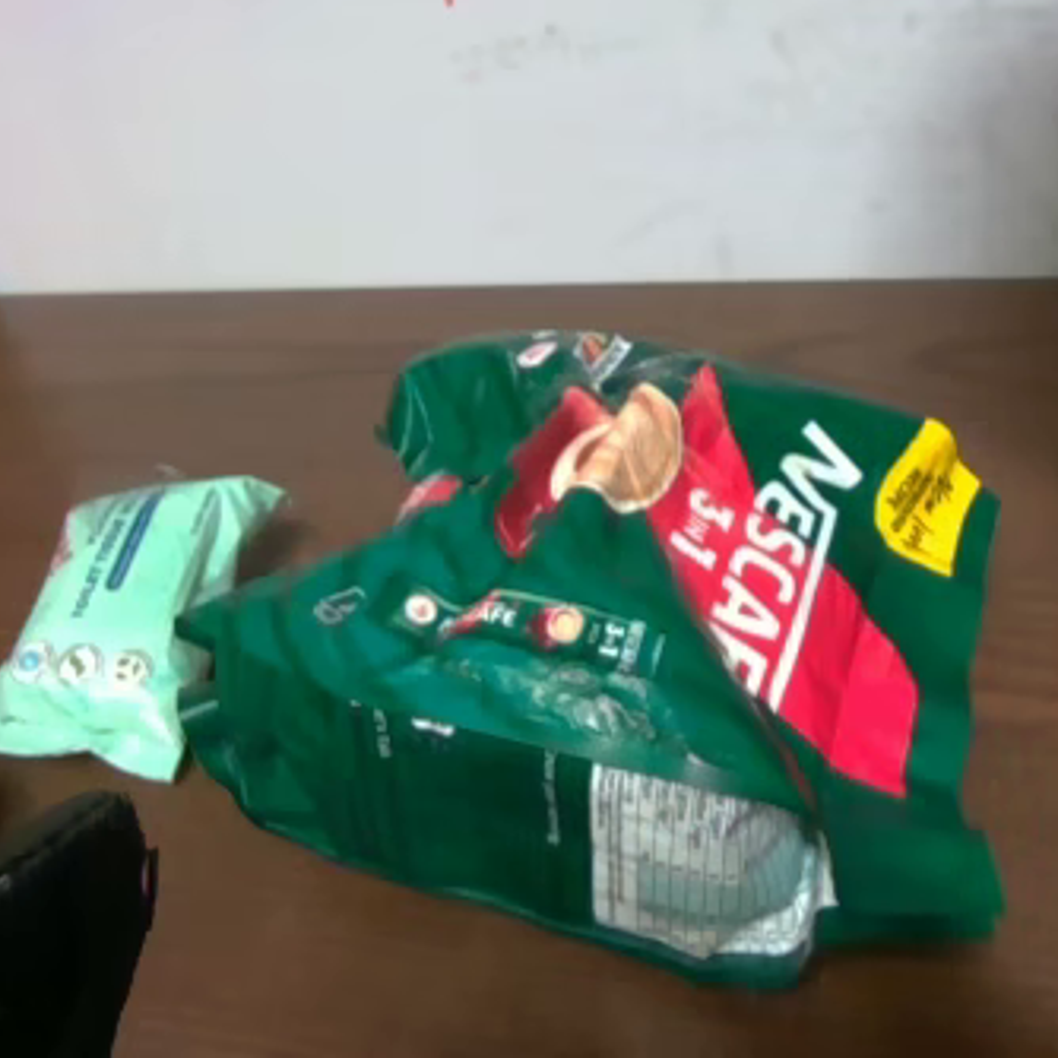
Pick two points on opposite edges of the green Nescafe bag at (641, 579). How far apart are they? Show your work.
Physical size ≈ 17.7 cm
Edges: (545, 923), (704, 359)
Size in the image = √((704 − 545)² + (923 − 359)²) = 586 px
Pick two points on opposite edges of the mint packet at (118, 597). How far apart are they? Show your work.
Physical size ≈ 9.8 cm
Edges: (57, 754), (163, 486)
Size in the image = √((163 − 57)² + (754 − 486)²) = 288 px
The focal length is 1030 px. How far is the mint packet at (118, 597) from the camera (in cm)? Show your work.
Depth = focal length × physical size ÷ size in the image = 1030 × 9.8 ÷ 288 = 35.0 cm
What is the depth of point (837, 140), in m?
0.566
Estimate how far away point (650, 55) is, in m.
0.553
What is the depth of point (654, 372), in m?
0.335
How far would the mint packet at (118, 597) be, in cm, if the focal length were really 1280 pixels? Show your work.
Depth = focal length × physical size ÷ size in the image = 1280 × 9.8 ÷ 288 = 43.6 cm
